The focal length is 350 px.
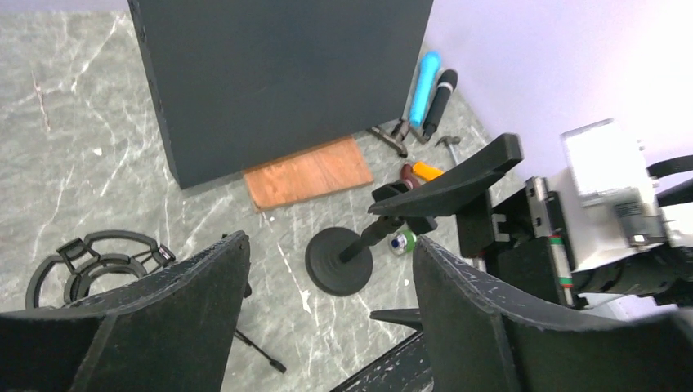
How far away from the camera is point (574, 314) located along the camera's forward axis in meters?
0.070

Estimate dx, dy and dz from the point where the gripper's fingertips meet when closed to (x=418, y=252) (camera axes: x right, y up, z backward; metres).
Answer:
(0.035, -0.004, 0.011)

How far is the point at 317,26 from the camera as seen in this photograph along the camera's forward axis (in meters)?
0.460

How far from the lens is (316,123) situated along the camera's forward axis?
572 millimetres

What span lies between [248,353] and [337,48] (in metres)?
0.433

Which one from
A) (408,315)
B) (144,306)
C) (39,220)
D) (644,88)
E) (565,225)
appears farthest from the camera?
(644,88)

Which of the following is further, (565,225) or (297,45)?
(297,45)

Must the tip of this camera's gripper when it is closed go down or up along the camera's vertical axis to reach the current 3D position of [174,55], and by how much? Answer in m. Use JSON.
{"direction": "up", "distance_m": 0.169}

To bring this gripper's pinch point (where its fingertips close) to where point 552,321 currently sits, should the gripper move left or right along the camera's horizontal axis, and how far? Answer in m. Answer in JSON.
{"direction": "right", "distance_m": 0.043}

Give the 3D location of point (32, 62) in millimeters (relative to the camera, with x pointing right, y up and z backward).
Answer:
(-456, 198, -508)

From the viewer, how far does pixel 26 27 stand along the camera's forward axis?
0.527 meters

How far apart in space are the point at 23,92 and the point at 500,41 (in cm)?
89.6

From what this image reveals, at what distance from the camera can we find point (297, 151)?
585 mm

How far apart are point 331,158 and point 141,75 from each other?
335 mm

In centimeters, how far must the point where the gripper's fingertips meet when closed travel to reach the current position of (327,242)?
40.7

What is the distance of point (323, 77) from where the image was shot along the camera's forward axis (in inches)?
20.51

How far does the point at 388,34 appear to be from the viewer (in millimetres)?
549

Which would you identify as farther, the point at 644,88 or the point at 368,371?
the point at 644,88

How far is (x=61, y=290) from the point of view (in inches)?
16.00

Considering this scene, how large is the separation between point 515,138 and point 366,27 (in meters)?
0.362

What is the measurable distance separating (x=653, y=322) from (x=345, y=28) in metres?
0.516

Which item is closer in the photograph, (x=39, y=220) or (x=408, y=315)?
(x=408, y=315)

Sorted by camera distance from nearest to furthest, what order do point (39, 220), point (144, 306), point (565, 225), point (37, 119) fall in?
1. point (144, 306)
2. point (565, 225)
3. point (39, 220)
4. point (37, 119)

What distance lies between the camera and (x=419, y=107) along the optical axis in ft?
2.505

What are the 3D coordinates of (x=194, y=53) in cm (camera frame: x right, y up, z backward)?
(-16.5, 15.8, -38.3)

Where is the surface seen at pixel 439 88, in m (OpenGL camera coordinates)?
(0.217, 0.254, -0.816)

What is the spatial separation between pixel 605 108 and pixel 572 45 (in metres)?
0.141
